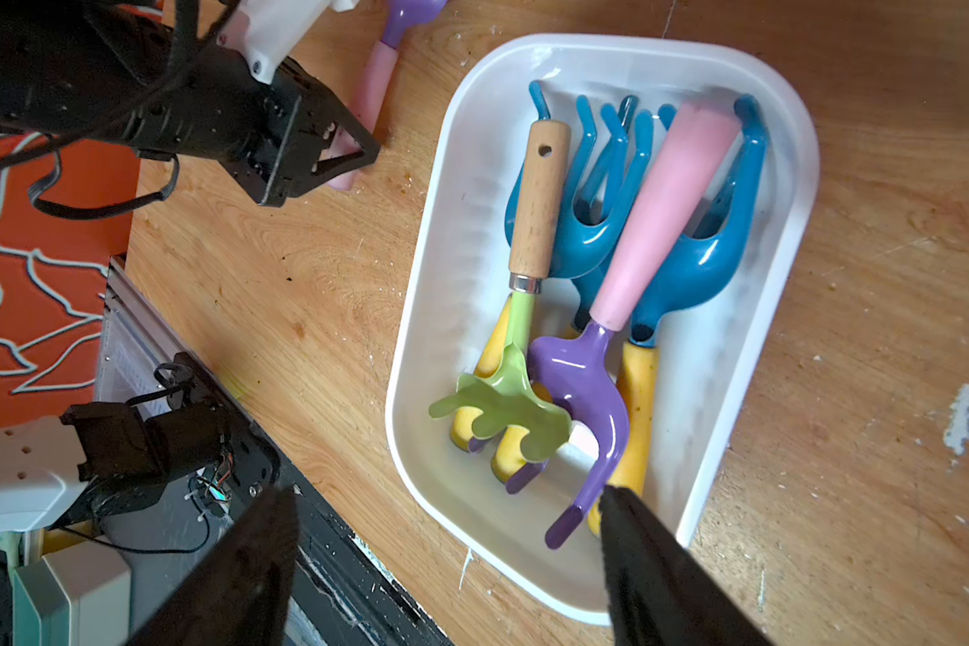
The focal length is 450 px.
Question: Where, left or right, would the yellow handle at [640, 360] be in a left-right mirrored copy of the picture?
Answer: left

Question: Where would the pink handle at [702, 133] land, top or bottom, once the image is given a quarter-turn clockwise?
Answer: bottom

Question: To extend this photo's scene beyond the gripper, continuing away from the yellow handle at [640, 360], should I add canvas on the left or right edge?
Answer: left

